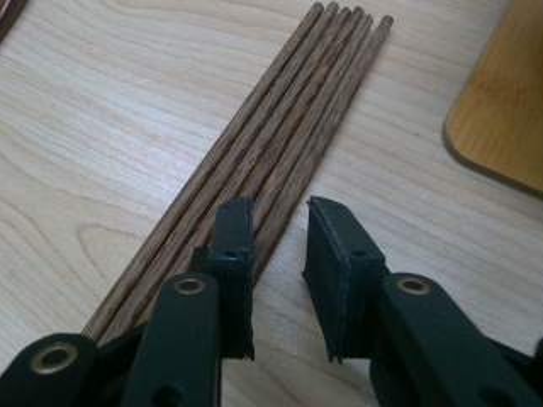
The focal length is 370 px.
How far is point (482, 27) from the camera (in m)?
0.14
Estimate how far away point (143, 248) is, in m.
0.12
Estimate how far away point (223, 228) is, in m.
0.08
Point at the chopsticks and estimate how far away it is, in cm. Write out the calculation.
Location: (255, 161)
Edges: (207, 154), (290, 213)
Span in the image = sqrt((290 - 207)**2 + (213 - 154)**2) = 102 px
Physical span ~ 3.5 cm
Distance from the camera = focal length * physical span / span in the image = 370 * 3.5 / 102 = 12.7 cm
